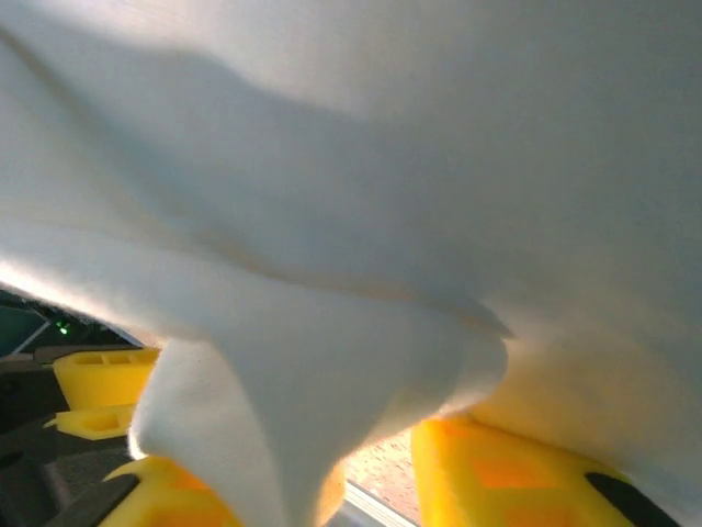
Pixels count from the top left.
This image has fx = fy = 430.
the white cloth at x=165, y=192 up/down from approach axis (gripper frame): 0.05m up
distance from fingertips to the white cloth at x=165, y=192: 0.06m
